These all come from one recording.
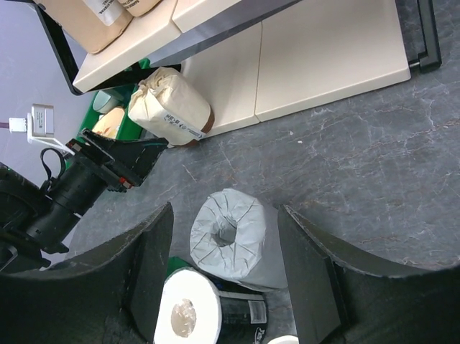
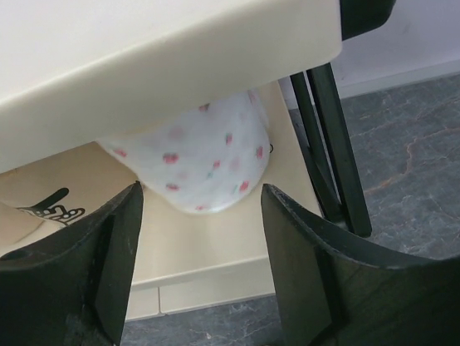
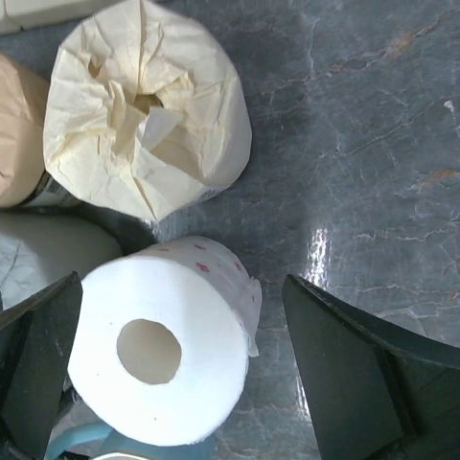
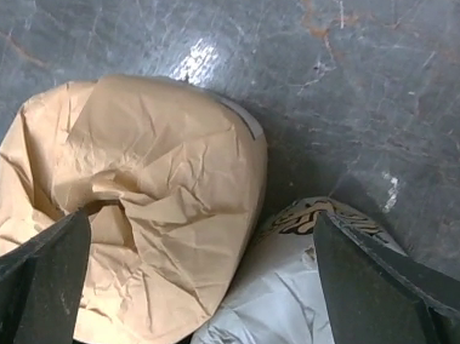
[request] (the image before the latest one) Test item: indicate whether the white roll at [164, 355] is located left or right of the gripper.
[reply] left
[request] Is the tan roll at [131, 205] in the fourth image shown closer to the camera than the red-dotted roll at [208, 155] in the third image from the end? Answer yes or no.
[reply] Yes.
